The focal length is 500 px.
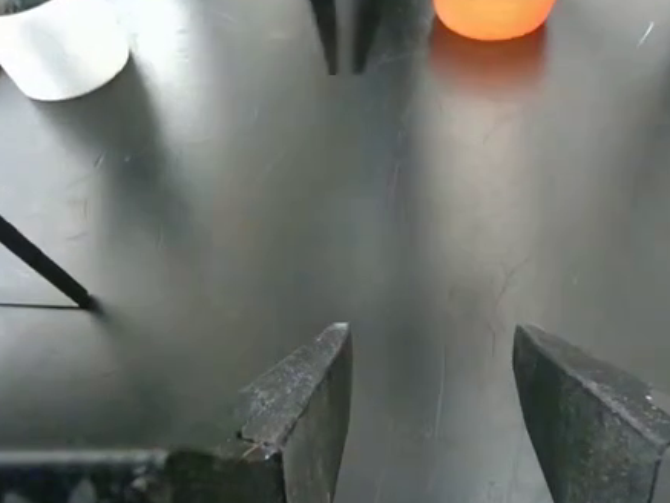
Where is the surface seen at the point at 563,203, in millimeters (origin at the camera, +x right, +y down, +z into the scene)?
(151, -32, 315)

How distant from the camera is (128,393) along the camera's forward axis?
0.292 metres

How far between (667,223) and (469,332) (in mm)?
150

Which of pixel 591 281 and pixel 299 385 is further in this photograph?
pixel 591 281

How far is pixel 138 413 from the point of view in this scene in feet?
0.933

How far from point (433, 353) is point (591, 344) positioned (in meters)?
0.088

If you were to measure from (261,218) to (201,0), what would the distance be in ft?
1.005

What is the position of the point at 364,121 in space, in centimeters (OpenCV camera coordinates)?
(2.3, -10.1, 38.8)

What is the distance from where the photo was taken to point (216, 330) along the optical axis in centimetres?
30.5

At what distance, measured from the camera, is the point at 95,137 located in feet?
1.395

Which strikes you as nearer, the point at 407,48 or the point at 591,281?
the point at 591,281

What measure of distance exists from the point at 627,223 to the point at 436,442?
18.6 centimetres

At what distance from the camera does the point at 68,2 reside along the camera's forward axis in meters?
0.416

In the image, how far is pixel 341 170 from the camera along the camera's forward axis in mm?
362

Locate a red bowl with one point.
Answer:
(497, 0)

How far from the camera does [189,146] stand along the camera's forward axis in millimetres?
401

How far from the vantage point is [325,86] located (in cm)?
42.0

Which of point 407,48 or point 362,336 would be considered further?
point 407,48
